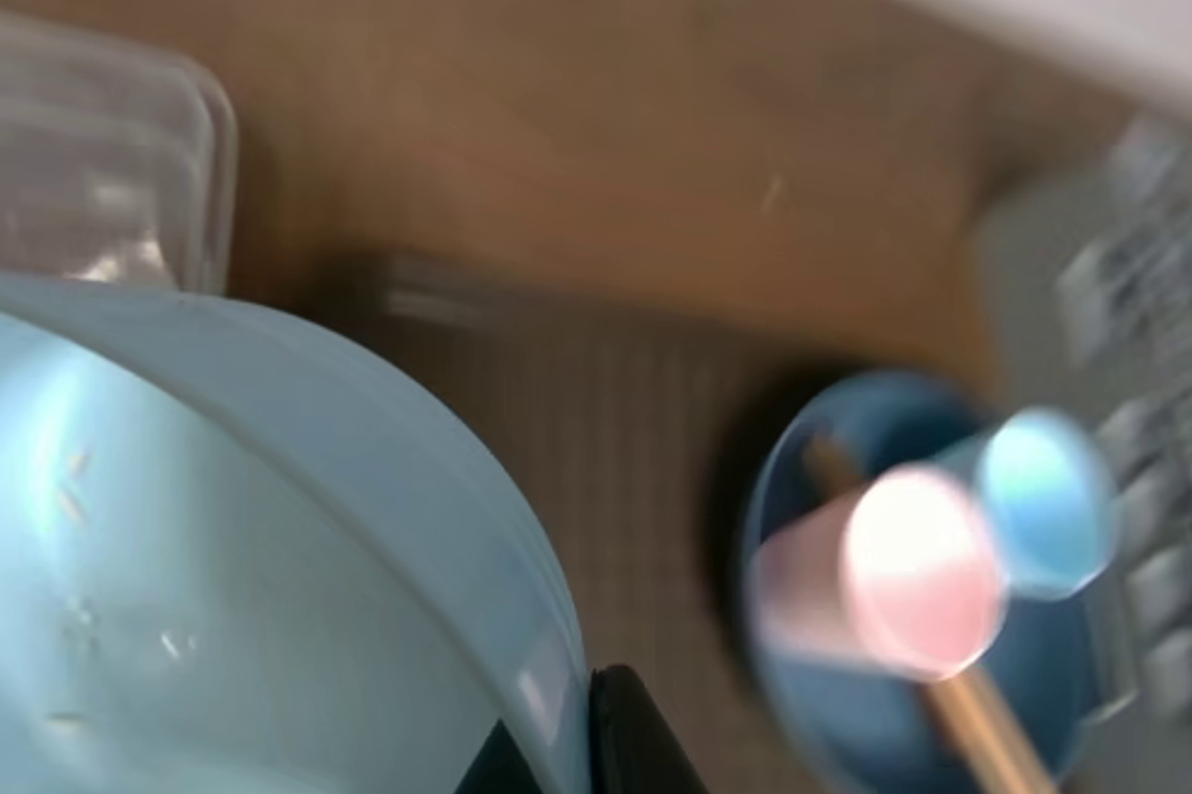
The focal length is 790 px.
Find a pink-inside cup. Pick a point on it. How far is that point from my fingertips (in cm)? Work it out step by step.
Where the fingertips would meet: at (564, 706), depth: about 9.5 cm
Pink-inside cup: at (875, 579), depth: about 29.3 cm
Ahead = object depth - fingertip depth = 29.3 - 9.5 = 19.8 cm
Right of the fingertips: about 11.4 cm
Down from the fingertips: about 2.3 cm
Distance = sqrt(ahead^2 + right^2 + down^2) = sqrt(19.8^2 + 11.4^2 + 2.3^2) = 23.0 cm
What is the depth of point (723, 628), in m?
0.360
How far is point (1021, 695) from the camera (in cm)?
38.1
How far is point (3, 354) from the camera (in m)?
0.103
